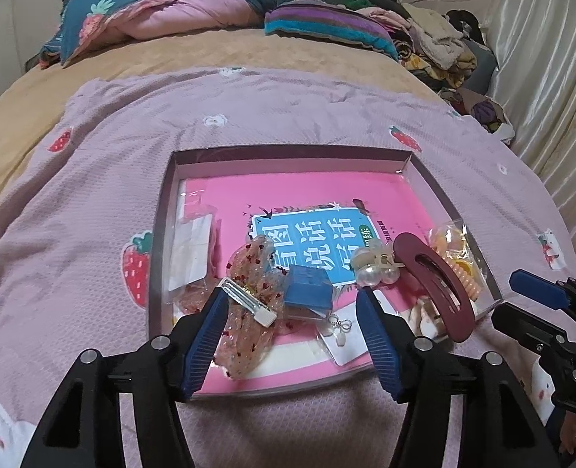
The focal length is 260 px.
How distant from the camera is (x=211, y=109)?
353 millimetres

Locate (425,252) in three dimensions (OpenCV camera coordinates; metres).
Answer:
(0.119, 0.017, 0.203)

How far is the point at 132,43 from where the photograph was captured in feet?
2.309

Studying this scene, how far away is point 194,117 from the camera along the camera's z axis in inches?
13.18

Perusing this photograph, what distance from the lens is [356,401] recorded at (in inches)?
6.36

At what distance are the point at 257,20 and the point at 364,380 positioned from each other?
1295 mm

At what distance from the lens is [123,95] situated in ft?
1.122

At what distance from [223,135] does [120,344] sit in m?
0.272

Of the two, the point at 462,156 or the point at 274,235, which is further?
the point at 462,156

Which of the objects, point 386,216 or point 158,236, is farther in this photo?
point 386,216

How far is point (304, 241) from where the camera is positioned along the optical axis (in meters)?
0.240

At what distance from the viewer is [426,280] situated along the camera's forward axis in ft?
0.605

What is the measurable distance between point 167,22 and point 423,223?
3.730 ft

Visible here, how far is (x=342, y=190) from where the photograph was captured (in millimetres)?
295

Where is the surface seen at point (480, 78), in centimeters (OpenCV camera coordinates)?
(136.3, -109.3, 120.2)

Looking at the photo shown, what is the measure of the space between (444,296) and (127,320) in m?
0.255

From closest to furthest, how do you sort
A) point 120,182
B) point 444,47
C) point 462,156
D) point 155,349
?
point 155,349 → point 120,182 → point 462,156 → point 444,47

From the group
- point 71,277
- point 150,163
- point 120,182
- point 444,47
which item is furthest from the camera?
point 444,47

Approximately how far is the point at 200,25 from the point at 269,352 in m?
1.193

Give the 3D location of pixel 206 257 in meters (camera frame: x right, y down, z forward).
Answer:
(-0.062, 0.018, 0.191)

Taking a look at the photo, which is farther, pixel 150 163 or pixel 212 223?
pixel 150 163

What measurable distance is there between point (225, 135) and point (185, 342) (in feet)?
0.968

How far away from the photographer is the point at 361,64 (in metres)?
0.707
